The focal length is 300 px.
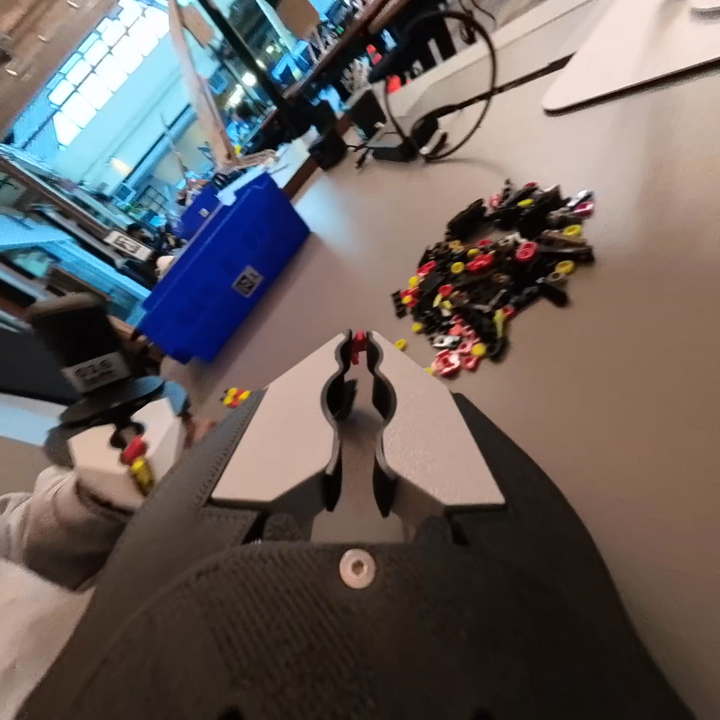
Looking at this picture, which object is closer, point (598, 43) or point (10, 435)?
point (598, 43)

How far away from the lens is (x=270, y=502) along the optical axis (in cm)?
6.4

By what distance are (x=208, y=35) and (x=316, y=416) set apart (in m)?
5.112

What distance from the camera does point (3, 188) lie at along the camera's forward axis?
4525 millimetres

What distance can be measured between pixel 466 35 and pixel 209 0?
3.668ft

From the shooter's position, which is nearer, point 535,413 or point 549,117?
point 535,413

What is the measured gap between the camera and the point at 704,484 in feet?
0.316

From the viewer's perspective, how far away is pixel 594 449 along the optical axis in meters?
0.118

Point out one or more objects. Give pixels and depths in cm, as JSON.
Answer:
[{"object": "blue bin", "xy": [222, 272], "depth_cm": 42.5}]

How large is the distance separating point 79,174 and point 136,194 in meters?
0.719

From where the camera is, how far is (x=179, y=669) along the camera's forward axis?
1.57 inches

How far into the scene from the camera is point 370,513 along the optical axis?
0.164 metres

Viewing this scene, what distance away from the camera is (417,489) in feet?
0.218

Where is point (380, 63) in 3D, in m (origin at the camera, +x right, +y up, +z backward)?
(0.166, 2.401, -2.450)

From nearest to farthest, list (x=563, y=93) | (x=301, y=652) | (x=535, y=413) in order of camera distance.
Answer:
(x=301, y=652) → (x=535, y=413) → (x=563, y=93)

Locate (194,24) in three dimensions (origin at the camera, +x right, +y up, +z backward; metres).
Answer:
(-1.780, 3.598, -3.240)

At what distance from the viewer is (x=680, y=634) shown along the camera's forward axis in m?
0.085

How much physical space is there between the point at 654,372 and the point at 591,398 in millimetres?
23
